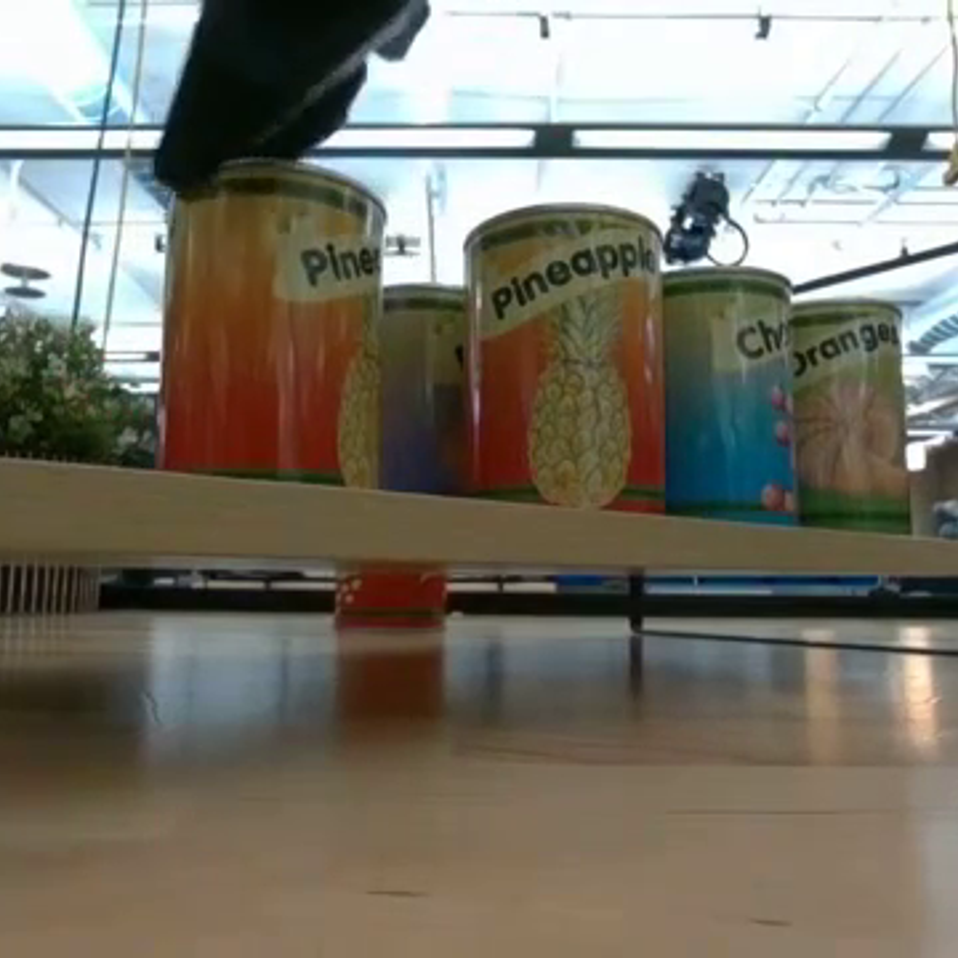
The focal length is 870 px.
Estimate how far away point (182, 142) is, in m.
0.218
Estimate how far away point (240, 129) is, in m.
0.219
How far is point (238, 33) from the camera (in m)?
0.212
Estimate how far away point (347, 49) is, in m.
0.214
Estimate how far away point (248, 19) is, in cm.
21.3
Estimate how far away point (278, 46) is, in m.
0.215
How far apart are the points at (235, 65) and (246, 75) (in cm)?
0.3
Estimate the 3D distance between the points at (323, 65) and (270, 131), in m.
0.021
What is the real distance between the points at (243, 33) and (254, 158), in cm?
9.4
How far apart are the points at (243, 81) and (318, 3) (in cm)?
2.7
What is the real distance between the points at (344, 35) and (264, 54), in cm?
2.0
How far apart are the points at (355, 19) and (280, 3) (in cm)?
1.9
